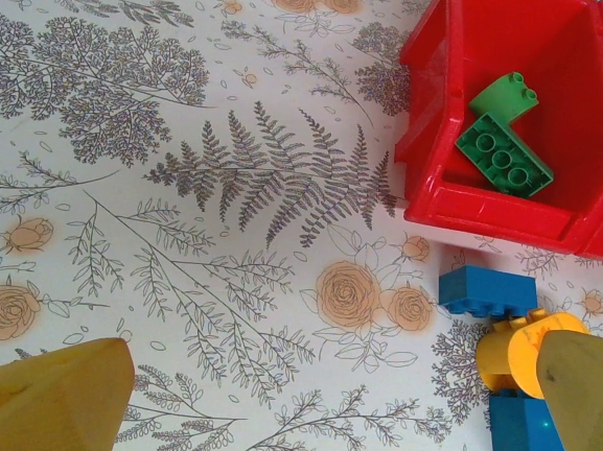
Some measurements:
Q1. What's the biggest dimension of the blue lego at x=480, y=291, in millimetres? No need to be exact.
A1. 56 mm.

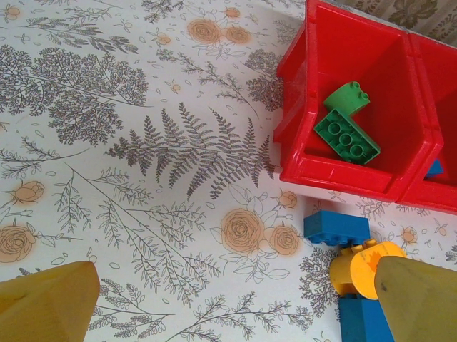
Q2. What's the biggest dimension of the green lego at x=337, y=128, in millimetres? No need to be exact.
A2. 64 mm.

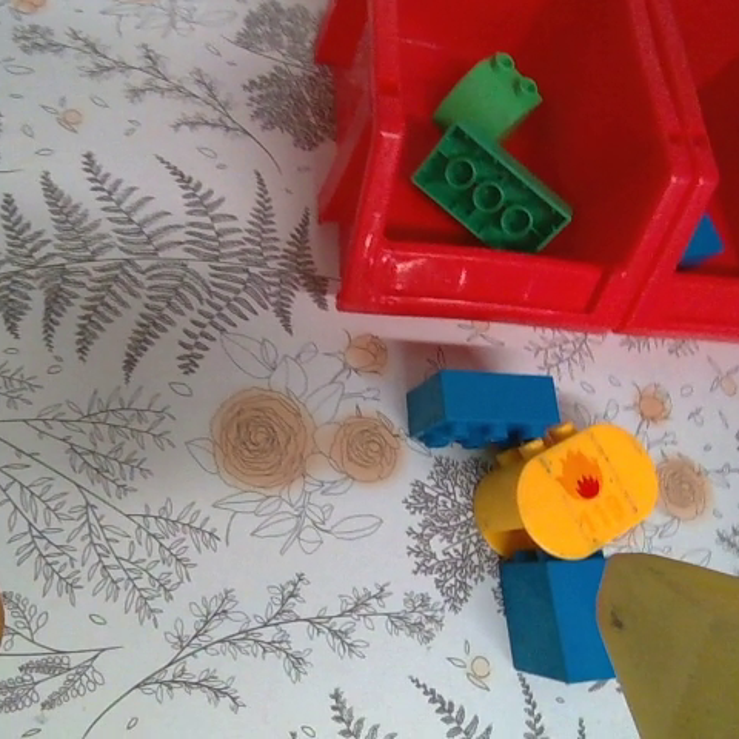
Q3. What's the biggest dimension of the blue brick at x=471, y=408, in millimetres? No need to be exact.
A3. 56 mm.

